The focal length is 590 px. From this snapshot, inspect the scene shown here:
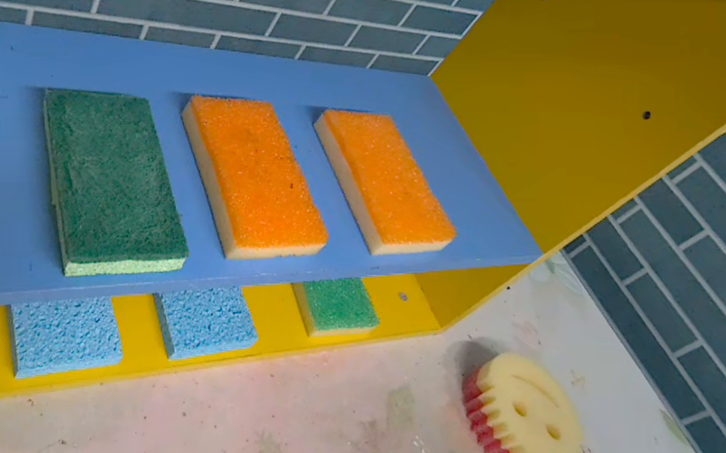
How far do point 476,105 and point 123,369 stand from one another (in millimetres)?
396

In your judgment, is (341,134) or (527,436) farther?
(527,436)

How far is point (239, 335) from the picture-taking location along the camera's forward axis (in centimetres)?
48.5

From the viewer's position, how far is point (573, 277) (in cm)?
87.5

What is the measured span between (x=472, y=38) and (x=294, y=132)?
0.23m

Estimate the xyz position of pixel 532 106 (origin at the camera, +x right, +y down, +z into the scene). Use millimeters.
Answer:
(138, -101, 571)

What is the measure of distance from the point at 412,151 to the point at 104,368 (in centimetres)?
31.0

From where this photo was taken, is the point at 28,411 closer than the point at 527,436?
Yes

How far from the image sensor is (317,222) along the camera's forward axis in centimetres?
40.5

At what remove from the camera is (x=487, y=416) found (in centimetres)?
61.1

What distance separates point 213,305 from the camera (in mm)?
484

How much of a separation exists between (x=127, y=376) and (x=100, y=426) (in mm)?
38

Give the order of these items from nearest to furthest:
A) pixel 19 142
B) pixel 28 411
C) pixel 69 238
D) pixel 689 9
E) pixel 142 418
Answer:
pixel 69 238 < pixel 19 142 < pixel 28 411 < pixel 142 418 < pixel 689 9

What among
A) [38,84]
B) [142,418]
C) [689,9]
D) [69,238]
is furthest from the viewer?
[689,9]

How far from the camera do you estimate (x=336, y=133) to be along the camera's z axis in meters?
0.47

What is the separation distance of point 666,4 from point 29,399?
52.8cm

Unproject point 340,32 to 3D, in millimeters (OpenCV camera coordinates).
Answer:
(-35, -231, 759)

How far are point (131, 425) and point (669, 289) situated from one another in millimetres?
698

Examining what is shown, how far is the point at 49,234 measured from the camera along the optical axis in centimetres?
30.5

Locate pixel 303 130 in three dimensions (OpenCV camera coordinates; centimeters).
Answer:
(-5.3, -7.2, 48.2)

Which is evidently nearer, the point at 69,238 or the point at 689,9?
the point at 69,238

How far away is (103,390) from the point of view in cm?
42.5

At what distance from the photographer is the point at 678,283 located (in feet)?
2.84
